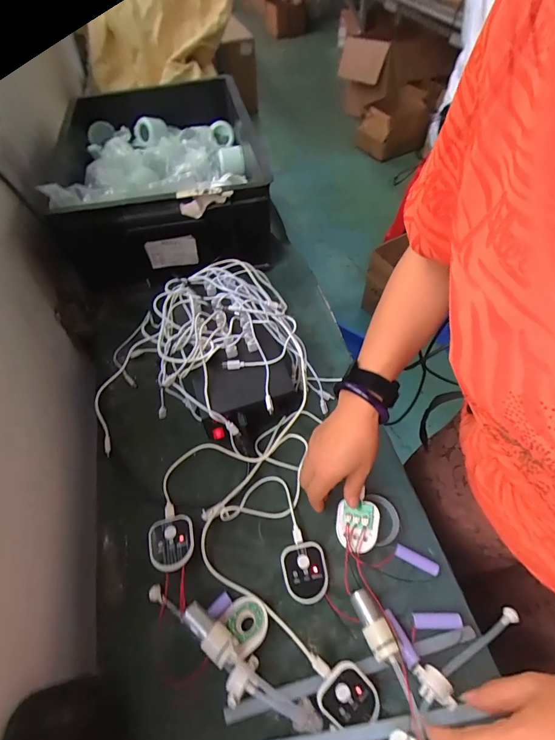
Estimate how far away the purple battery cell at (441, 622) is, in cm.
39.7
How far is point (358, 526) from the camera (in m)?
0.433
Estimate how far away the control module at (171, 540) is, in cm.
42.7
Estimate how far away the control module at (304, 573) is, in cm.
41.8
